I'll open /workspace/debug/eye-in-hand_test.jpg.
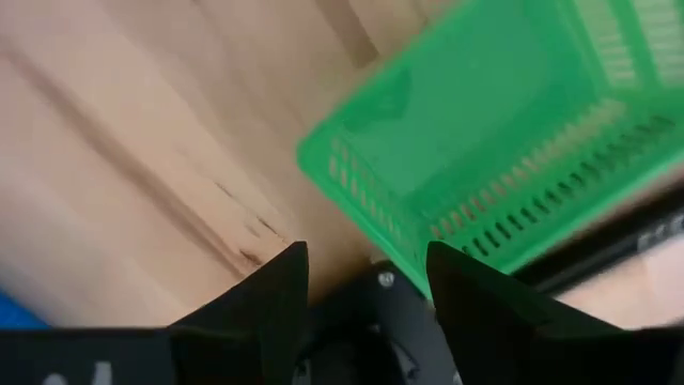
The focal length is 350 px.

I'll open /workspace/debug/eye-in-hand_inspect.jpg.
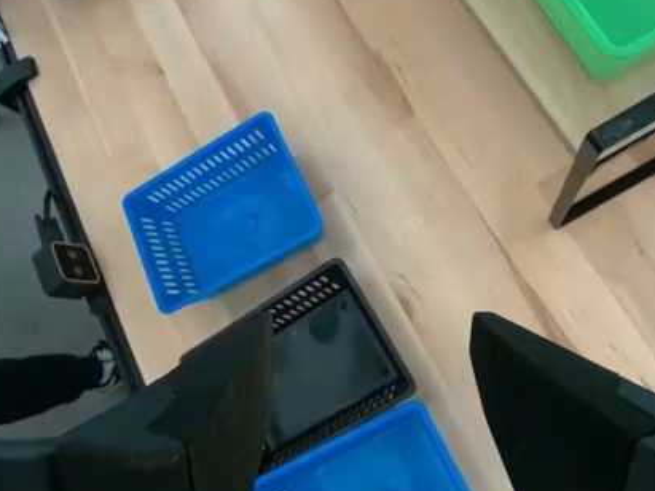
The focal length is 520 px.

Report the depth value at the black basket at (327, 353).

The camera is 43.3 cm from the black basket at (327, 353).

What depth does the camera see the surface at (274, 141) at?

45.0 cm, roughly.

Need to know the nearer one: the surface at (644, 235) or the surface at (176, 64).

It's the surface at (644, 235).

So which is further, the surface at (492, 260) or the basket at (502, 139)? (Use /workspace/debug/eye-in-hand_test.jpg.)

The basket at (502, 139) is the more distant one.

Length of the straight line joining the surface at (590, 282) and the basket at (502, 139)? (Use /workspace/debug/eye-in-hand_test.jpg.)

It comes to 14.9 cm.

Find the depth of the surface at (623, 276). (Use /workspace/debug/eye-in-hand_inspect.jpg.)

Depth: 37.8 cm.

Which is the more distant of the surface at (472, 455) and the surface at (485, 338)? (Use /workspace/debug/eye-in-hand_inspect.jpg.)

the surface at (472, 455)

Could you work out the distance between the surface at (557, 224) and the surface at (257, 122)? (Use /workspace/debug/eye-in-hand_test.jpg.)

~15.9 cm

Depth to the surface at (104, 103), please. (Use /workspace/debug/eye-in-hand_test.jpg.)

Depth: 17.4 cm.

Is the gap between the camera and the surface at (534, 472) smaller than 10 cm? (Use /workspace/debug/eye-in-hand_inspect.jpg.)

yes

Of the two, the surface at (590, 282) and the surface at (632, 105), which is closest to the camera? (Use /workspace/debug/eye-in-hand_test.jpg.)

It looks like the surface at (632, 105) is nearer.

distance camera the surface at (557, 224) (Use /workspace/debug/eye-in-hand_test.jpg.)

16.4 cm.

